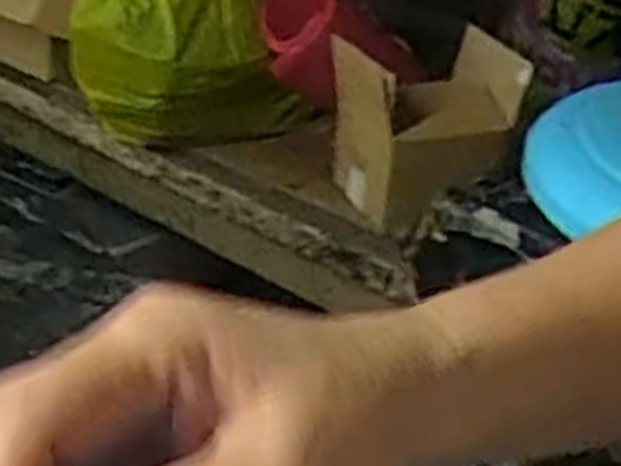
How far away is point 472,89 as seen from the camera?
108.6 cm

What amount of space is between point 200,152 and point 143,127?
0.223 ft

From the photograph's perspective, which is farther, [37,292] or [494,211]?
[494,211]

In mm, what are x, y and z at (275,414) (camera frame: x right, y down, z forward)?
(-7, 39, 233)

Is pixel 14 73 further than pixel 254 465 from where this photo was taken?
Yes

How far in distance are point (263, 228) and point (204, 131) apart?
0.433 feet

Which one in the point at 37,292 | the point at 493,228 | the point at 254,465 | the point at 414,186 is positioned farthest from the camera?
the point at 414,186

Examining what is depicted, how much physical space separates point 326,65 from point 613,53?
0.973 meters

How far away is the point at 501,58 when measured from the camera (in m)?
1.050

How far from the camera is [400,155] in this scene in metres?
1.003

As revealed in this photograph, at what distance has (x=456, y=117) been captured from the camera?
103.3 centimetres

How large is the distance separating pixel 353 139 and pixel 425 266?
0.352 m

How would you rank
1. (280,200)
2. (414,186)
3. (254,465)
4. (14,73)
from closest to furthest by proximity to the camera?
(254,465) → (414,186) → (280,200) → (14,73)

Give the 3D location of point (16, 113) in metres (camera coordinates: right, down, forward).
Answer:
(-0.382, -0.155, 1.401)

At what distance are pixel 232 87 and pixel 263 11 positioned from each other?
0.293ft

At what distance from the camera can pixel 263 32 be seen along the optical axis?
115.0cm

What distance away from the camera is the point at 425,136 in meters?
1.008

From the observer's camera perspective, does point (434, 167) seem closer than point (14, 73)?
Yes

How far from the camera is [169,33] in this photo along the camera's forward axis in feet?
3.571

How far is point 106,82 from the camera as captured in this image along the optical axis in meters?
1.100

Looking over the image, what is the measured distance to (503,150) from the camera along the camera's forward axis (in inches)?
41.42

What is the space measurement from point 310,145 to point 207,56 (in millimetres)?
195

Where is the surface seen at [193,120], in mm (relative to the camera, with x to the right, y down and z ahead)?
(-125, -120, 1156)
